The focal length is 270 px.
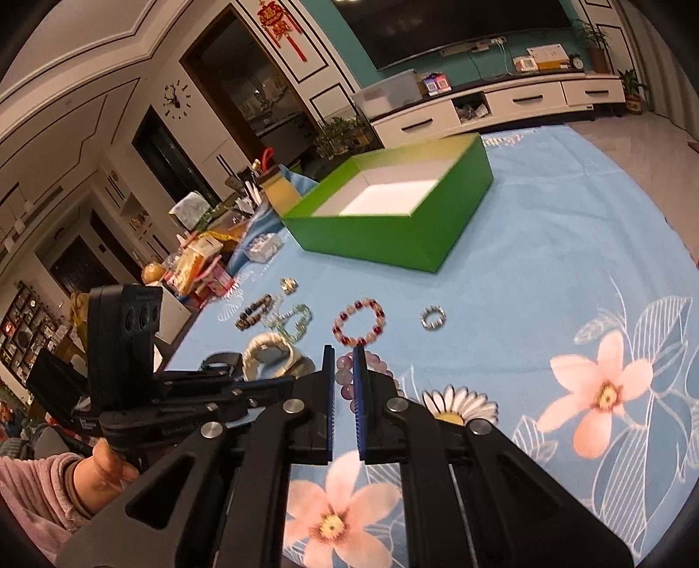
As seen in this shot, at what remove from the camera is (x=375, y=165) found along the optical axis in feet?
1.546

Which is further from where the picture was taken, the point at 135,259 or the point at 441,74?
the point at 135,259

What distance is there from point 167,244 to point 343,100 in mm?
3269

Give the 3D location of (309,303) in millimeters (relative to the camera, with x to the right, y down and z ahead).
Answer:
(-47, 24, 345)

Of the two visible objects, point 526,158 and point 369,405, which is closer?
point 369,405

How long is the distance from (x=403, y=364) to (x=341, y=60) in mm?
2255

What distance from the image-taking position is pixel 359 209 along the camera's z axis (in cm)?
47.1

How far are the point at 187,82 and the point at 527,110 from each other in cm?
314.4

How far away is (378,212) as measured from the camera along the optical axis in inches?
16.75

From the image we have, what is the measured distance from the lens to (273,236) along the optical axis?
52.9cm

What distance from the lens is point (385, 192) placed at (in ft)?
1.531

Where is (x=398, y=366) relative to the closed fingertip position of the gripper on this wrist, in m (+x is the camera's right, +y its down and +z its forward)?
(0.043, 0.032, 0.084)

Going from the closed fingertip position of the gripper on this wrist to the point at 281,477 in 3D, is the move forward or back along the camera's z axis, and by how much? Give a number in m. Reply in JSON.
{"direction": "back", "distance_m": 0.075}

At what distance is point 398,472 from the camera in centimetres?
14.7

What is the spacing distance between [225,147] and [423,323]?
3040 mm

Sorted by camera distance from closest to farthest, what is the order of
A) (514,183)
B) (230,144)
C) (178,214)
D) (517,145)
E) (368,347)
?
(368,347)
(514,183)
(517,145)
(178,214)
(230,144)

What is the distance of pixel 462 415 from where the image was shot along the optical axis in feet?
0.511

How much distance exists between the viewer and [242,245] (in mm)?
572

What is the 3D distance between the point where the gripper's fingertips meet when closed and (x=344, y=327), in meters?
0.151

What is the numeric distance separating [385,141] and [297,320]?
5.903 ft

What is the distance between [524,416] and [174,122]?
144.39 inches

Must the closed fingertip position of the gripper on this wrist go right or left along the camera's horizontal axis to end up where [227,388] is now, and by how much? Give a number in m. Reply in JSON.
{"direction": "left", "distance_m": 0.094}

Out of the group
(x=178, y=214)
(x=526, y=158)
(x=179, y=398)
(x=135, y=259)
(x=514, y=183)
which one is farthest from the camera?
(x=135, y=259)

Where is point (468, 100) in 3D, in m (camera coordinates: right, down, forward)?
(0.848, -1.258, 1.381)

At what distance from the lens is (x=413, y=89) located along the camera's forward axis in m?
1.411

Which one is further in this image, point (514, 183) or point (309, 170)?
point (309, 170)

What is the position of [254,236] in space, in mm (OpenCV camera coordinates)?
(-207, -109, 581)
